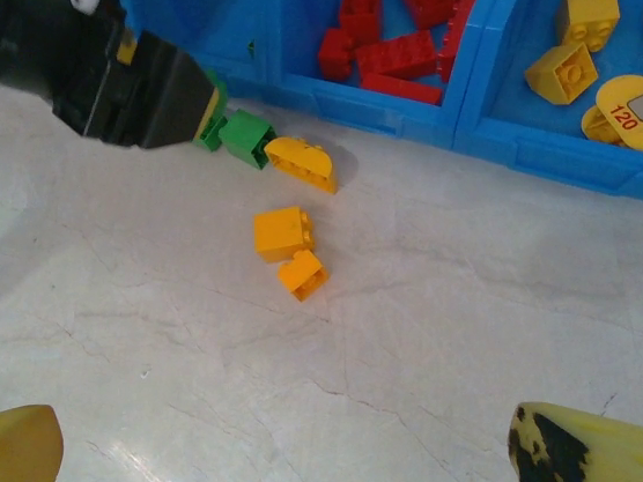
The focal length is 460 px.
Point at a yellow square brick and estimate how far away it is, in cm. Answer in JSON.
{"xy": [283, 231], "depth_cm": 35.2}
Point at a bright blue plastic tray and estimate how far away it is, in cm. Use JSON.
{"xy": [275, 36], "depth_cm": 34.2}
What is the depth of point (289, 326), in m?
0.36
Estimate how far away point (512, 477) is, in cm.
28.9
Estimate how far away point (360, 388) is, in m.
0.33
